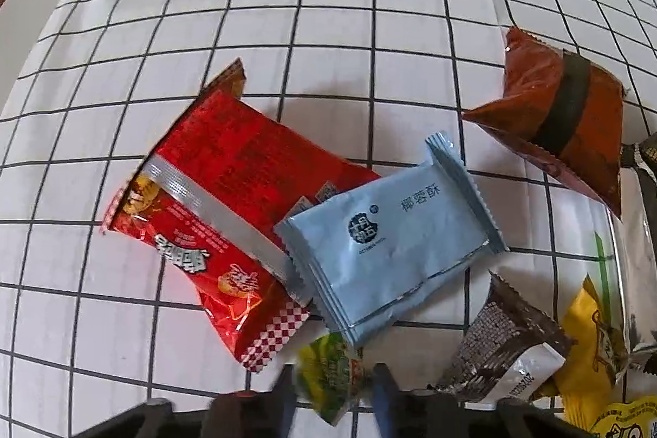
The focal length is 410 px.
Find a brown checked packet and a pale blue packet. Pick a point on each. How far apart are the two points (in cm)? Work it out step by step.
Brown checked packet: pixel (500, 344), depth ≈ 14.0 cm
Pale blue packet: pixel (392, 237), depth ≈ 15.7 cm
Offset in the image plane ≈ 5.6 cm
Depth offset = 15.7 − 14.0 = 1.7 cm
Distance = √(offset in the image plane² + depth offset²) = √(5.6² + 1.7²) = 5.9 cm
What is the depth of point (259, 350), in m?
0.164
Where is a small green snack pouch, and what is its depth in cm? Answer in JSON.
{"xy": [332, 378], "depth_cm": 14.0}
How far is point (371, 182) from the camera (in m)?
0.157
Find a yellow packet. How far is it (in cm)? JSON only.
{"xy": [590, 350], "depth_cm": 13.0}
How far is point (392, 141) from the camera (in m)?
0.192
